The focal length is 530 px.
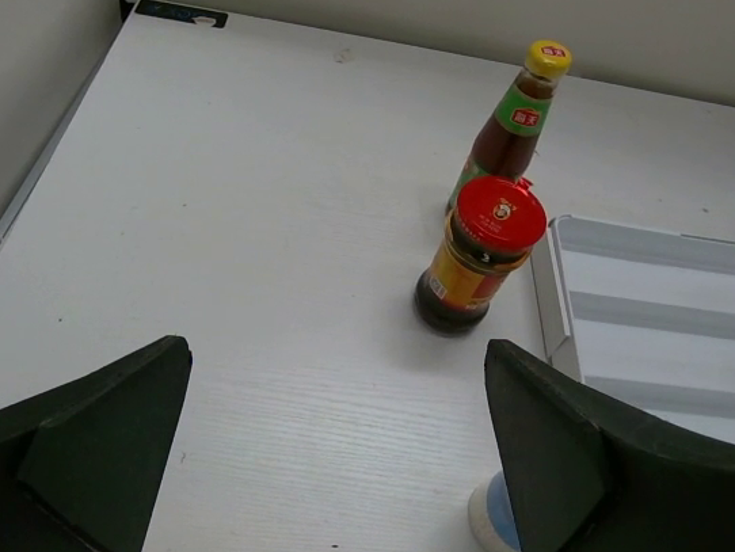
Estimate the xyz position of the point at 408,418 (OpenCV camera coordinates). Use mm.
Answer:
(33, 113, 419)

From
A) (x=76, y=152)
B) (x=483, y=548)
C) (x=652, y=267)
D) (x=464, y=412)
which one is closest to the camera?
(x=483, y=548)

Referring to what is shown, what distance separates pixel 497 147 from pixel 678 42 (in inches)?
16.72

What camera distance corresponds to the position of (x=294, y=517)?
0.364 m

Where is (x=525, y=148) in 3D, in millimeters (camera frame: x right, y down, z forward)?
(132, -106, 451)

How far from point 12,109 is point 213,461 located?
1.284 ft

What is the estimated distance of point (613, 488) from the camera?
0.074 m

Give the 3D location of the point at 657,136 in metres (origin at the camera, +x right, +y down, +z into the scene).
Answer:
(0.368, -0.177, 0.686)

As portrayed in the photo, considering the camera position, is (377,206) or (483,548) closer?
(483,548)

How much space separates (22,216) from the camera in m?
0.461

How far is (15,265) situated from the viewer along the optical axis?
0.433m

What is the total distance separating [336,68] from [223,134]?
18.1cm

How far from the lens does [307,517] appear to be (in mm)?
366

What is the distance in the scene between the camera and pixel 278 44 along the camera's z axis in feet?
2.158

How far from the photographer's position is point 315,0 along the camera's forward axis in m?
0.678

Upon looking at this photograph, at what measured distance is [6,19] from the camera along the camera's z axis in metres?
0.467

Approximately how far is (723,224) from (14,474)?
2.338ft

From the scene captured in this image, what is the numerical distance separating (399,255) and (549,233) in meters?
0.141

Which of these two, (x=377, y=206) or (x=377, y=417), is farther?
(x=377, y=206)

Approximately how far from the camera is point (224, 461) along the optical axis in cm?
37.7

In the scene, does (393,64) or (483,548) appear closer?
(483,548)

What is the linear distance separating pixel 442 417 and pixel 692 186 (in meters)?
0.450

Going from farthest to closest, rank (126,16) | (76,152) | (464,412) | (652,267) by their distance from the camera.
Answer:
(126,16), (652,267), (76,152), (464,412)
